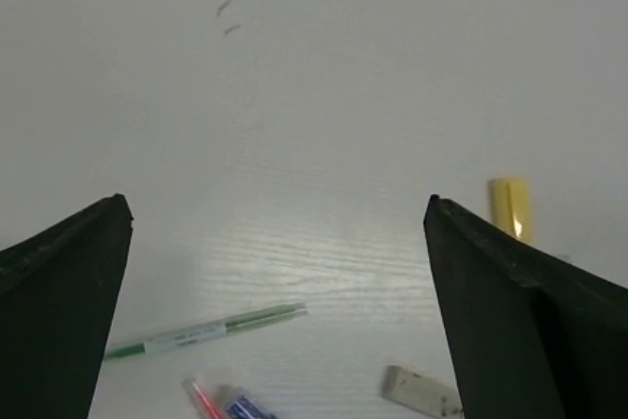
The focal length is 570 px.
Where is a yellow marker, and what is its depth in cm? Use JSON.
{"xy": [509, 190], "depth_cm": 41.3}
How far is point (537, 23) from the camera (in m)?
0.470
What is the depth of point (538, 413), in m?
0.083
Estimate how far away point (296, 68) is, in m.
0.399
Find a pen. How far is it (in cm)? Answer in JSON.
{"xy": [258, 319], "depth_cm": 35.2}
